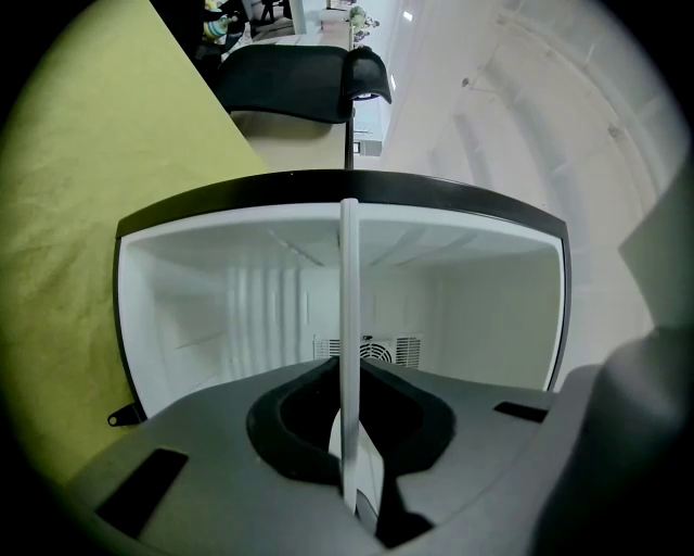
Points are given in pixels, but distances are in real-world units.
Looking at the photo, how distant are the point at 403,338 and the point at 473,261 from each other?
0.18m

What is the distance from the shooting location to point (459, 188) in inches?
3.20

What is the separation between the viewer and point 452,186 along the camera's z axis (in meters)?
0.08

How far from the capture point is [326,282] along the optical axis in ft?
0.93

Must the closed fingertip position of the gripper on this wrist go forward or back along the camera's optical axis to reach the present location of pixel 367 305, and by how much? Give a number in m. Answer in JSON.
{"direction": "forward", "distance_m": 0.174}

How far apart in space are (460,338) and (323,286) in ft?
0.79

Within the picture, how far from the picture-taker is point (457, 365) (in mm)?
211

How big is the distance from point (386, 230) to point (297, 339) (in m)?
0.25

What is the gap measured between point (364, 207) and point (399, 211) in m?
0.02

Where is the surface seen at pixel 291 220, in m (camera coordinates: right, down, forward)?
(-0.037, -0.037, 0.101)

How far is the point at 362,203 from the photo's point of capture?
3.84 inches

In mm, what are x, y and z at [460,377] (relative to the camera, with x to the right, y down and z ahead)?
(172, 153, 198)

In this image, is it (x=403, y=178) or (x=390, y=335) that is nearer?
(x=403, y=178)

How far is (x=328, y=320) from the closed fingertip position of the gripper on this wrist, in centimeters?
18.2

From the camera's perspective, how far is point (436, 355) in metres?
0.28

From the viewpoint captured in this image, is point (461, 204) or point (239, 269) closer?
point (461, 204)

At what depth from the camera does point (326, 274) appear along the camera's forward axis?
28.4 centimetres

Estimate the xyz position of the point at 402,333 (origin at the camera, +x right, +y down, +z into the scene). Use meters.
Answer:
(0.102, 0.105, 0.285)

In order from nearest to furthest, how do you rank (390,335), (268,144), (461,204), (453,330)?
1. (461,204)
2. (453,330)
3. (390,335)
4. (268,144)

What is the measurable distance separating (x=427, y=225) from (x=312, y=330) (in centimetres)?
25.4

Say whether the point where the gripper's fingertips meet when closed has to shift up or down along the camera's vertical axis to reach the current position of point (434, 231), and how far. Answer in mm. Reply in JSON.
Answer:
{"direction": "up", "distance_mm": 87}

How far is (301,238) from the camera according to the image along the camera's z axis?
0.421 feet

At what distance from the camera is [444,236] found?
0.379ft

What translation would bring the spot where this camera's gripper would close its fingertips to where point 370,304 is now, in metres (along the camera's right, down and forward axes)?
(0.032, -0.005, 0.174)

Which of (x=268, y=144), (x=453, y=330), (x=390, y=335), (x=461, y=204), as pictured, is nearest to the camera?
(x=461, y=204)

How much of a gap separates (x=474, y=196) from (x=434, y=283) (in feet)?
0.76
